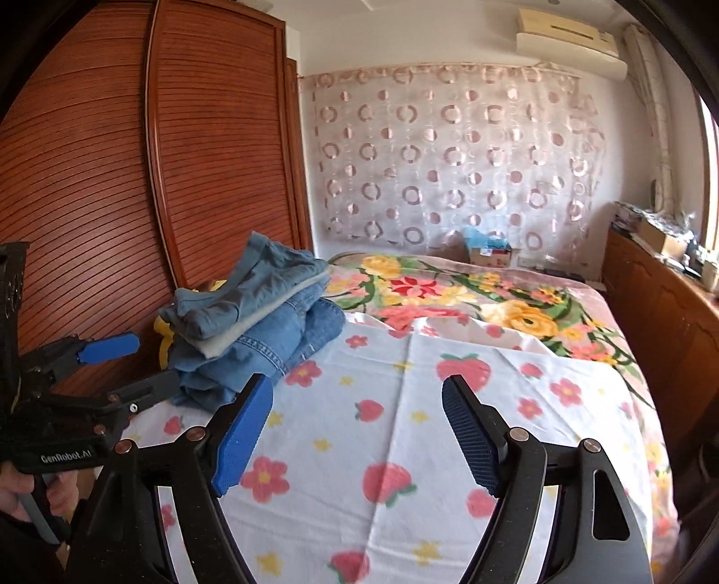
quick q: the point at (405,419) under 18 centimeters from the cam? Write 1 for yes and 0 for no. 0
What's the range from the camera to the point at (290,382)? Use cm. approximately 35.2 centimeters
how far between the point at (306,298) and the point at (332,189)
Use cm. approximately 192.3 centimeters
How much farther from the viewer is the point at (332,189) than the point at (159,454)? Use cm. approximately 208.9 centimeters
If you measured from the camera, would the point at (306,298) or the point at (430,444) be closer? the point at (430,444)
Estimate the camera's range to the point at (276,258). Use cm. approximately 45.3 centimeters
